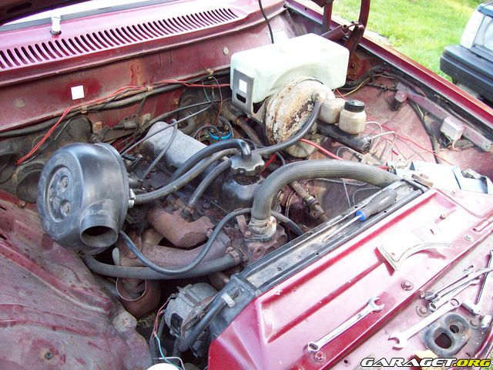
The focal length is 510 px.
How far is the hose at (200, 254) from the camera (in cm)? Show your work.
Edge pixels: (120, 236), (250, 211)
Actual span across the line of sight ~ 25.6 cm
Span in the image = sqrt((250 - 120)**2 + (236 - 211)**2) = 132 px
Distance = focal length * actual span / span in the image = 510 * 25.6 / 132 = 98.9 cm
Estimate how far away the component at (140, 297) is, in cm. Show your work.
Edge pixels: (116, 291), (161, 291)
Actual span across the line of sight ~ 9.7 cm
Span in the image = 161 - 116 = 45 px
Distance = focal length * actual span / span in the image = 510 * 9.7 / 45 = 109.9 cm
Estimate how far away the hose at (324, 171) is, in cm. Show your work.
Edge pixels: (251, 216), (397, 176)
Actual span across the line of sight ~ 30.0 cm
Span in the image = sqrt((397 - 251)**2 + (216 - 176)**2) = 151 px
Distance = focal length * actual span / span in the image = 510 * 30.0 / 151 = 101.3 cm
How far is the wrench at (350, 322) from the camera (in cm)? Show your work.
Edge pixels: (307, 351), (379, 299)
Actual span across the line of sight ~ 14.4 cm
Span in the image = sqrt((379 - 307)**2 + (351 - 299)**2) = 89 px
Distance = focal length * actual span / span in the image = 510 * 14.4 / 89 = 82.5 cm
